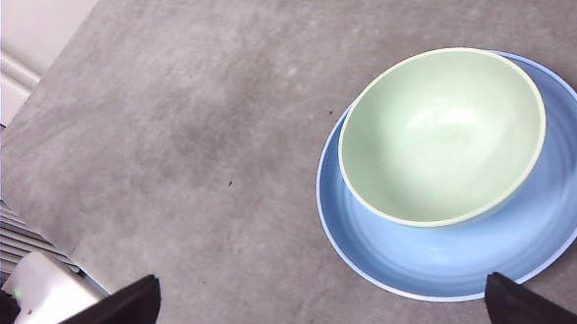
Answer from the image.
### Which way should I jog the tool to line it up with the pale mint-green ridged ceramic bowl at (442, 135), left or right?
right

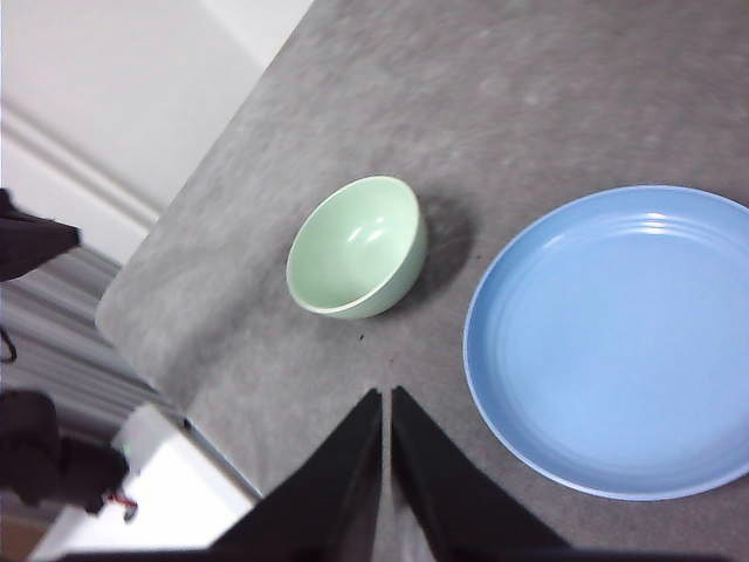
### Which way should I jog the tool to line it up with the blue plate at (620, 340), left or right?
right

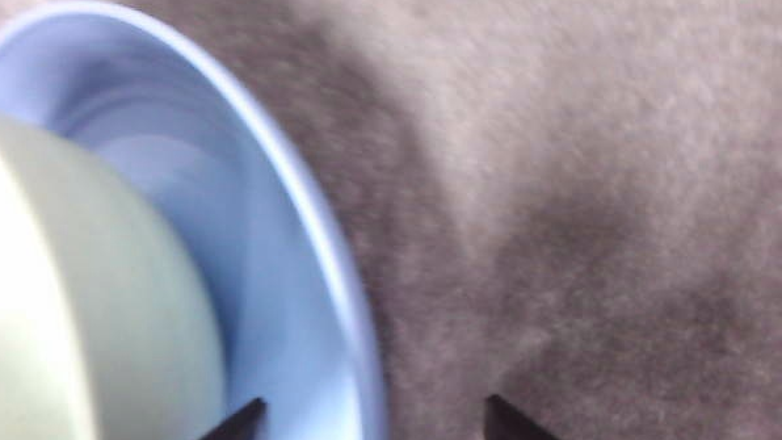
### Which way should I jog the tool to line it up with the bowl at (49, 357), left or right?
left

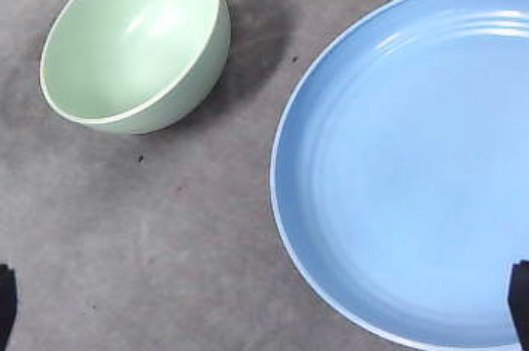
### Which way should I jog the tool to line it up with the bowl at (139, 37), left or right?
left

